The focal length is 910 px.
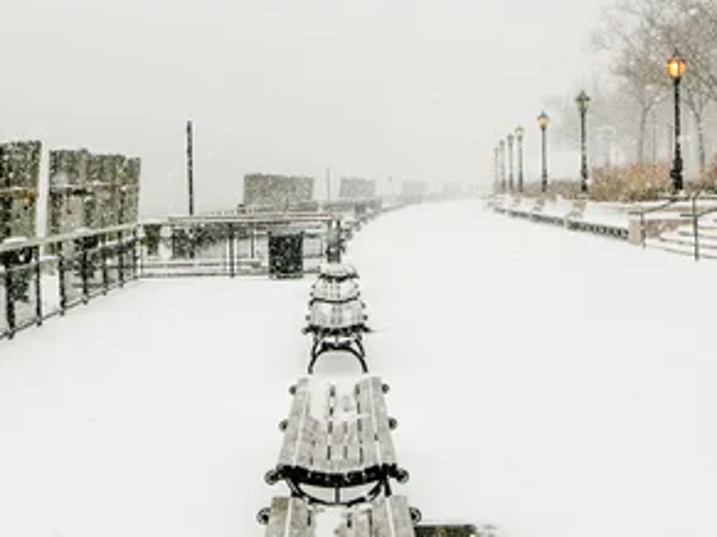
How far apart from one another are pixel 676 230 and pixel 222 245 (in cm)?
1384

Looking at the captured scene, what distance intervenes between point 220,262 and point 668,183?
2410 centimetres

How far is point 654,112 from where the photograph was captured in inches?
3015

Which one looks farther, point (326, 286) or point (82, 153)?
point (82, 153)

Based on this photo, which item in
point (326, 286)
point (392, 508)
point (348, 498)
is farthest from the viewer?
point (326, 286)

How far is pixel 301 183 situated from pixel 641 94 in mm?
28140

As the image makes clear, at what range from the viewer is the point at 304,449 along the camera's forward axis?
15.5 feet

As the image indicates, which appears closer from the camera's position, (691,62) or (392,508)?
(392,508)

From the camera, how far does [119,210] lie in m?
24.0

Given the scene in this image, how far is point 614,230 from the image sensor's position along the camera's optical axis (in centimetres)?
3108

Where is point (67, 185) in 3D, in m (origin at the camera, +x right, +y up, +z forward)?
(-6.41, 1.82, 19.73)

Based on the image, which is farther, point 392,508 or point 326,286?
point 326,286

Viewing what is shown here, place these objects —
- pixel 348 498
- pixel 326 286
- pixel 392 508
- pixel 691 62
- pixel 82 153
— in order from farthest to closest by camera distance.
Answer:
pixel 691 62 > pixel 82 153 > pixel 326 286 > pixel 348 498 > pixel 392 508

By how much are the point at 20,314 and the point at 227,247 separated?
841 centimetres

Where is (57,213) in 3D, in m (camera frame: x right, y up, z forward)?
(-6.43, 1.19, 19.18)

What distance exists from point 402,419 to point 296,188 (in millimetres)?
36089

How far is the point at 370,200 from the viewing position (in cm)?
5030

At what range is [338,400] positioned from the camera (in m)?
5.96

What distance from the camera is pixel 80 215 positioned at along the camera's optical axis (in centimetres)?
1971

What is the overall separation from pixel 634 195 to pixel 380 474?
31775 millimetres

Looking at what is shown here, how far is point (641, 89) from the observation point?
61036mm

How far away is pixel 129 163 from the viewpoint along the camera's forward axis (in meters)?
25.2

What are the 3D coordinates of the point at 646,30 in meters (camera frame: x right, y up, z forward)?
(17.79, 14.71, 55.98)
